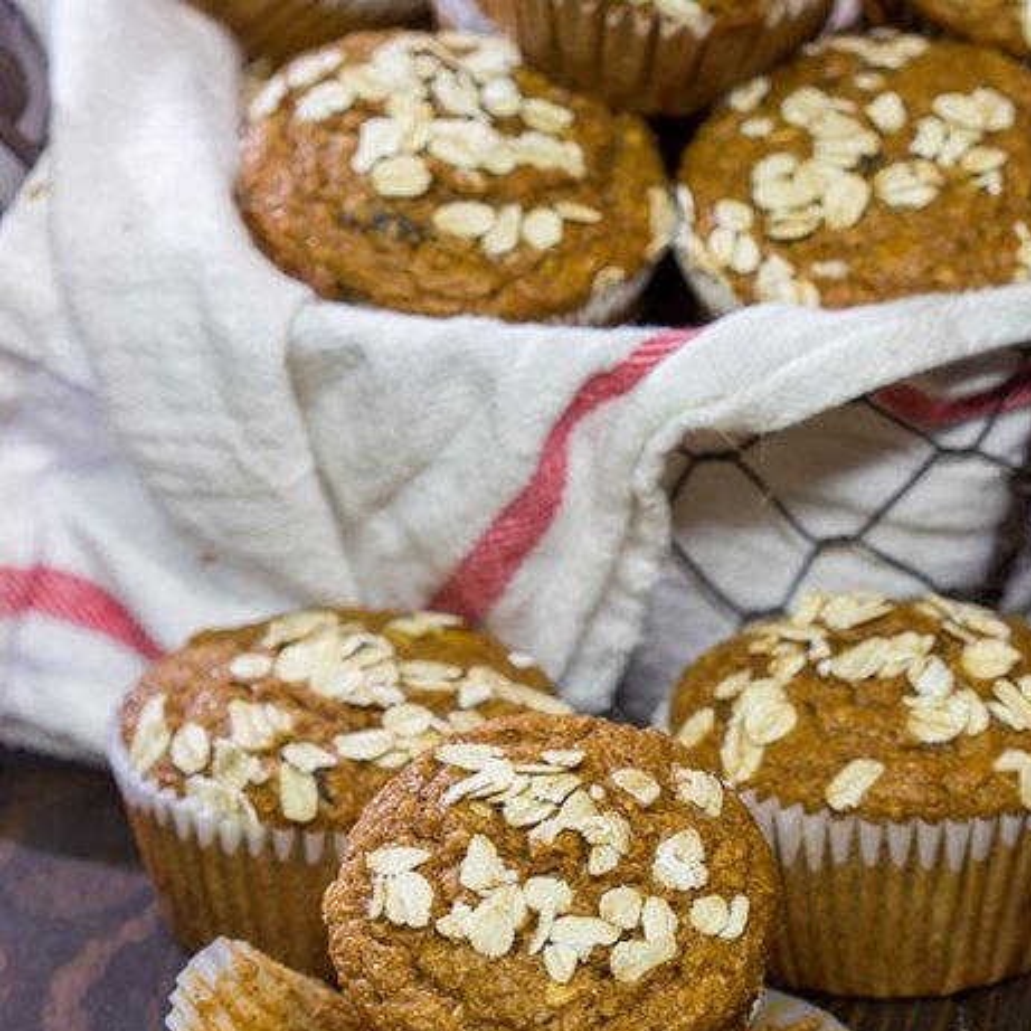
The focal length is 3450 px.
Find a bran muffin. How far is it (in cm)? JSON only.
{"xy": [553, 931], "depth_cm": 49.8}
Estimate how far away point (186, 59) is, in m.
0.618
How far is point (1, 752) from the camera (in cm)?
63.9
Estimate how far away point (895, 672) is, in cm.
56.1
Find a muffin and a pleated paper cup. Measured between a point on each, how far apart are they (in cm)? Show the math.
Muffin: pixel (289, 754), depth ≈ 55.3 cm
Pleated paper cup: pixel (927, 895), depth ≈ 55.4 cm
Gap in the image plane ≈ 10.5 cm
Depth gap = 55.4 - 55.3 = 0.1 cm
Straight-line distance = √(gap in the image plane² + depth gap²) = √(10.5² + 0.1²) = 10.5 cm
